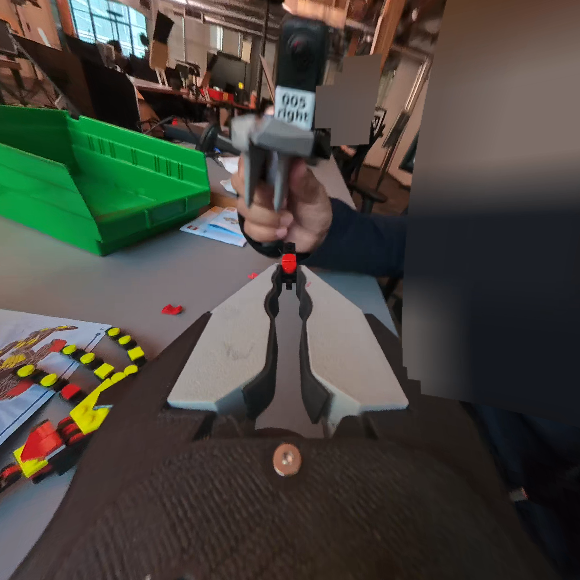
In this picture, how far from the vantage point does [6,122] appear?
0.361 metres

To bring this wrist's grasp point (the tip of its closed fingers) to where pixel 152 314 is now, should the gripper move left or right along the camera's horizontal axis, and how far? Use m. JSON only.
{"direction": "left", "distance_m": 0.133}

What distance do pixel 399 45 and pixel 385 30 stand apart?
3.403 meters

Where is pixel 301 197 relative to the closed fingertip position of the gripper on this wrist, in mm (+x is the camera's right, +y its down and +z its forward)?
(11, -72, 77)

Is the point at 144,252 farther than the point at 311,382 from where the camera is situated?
Yes

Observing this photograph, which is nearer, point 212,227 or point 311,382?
point 311,382

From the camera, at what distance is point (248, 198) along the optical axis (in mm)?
191

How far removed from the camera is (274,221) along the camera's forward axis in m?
0.234

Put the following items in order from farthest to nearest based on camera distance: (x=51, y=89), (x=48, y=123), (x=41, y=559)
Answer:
1. (x=51, y=89)
2. (x=48, y=123)
3. (x=41, y=559)

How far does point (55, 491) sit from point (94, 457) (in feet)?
0.421

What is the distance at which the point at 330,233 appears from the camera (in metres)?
0.312

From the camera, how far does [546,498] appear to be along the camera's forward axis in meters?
0.182

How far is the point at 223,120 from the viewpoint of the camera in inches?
195.59

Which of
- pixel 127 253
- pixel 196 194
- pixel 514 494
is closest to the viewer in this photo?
pixel 514 494

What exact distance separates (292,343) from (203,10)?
24.966 feet

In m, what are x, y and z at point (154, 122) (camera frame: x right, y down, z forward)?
(-0.453, -0.559, 0.812)

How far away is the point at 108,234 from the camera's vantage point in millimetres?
266

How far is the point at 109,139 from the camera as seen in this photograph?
1.382 feet

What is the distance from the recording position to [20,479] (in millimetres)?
127

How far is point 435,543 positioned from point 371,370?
3.7cm

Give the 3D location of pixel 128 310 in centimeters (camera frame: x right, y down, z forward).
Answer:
(-15.4, 2.0, 23.3)

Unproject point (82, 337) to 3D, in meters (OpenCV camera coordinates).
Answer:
(-0.170, 0.039, 0.199)

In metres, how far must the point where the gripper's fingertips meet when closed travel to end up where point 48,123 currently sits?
0.542

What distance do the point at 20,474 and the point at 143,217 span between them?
25.8 cm

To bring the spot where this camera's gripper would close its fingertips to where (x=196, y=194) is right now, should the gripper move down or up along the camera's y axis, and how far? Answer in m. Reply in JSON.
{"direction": "up", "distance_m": 0.133}

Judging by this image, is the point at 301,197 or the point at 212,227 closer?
the point at 301,197

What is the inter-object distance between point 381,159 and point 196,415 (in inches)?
229.01
